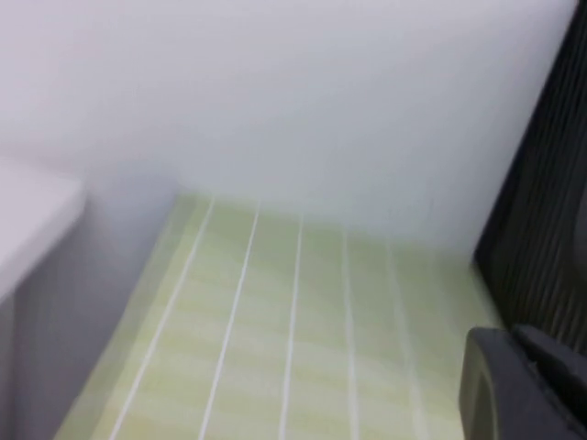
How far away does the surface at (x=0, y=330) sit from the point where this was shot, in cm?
From the lens, the surface at (x=0, y=330) is about 58.6 cm away.

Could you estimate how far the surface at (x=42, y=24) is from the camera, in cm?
The distance between the lens and the surface at (x=42, y=24) is 52.9 cm.

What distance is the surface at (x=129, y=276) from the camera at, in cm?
Relative to the camera, the surface at (x=129, y=276) sits at a depth of 66.1 cm.

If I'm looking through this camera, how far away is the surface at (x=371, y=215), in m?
In this image, the depth of the surface at (x=371, y=215) is roughly 0.635 m.

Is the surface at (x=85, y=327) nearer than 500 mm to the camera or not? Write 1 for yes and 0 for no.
0

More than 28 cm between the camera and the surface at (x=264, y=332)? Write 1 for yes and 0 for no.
1

